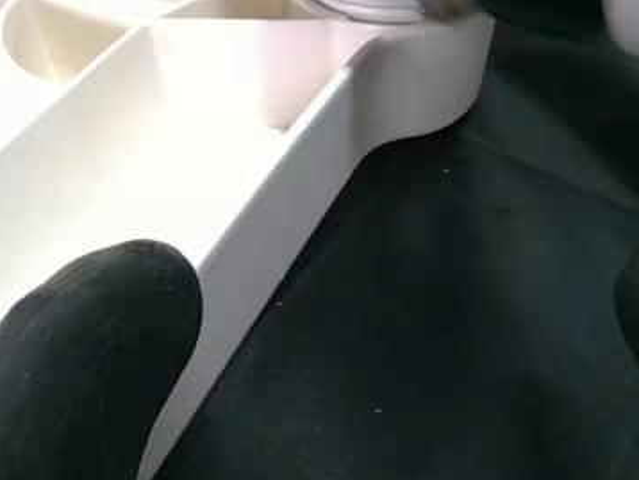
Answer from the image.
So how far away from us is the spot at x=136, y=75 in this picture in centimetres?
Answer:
18.3 centimetres
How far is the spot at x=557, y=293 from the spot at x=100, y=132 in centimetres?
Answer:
11.7 centimetres
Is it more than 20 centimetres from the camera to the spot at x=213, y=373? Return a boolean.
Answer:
false
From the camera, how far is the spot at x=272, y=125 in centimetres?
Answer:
19.1 centimetres
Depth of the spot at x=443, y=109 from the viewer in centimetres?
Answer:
19.6 centimetres
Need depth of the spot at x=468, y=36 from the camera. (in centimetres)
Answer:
18.0 centimetres
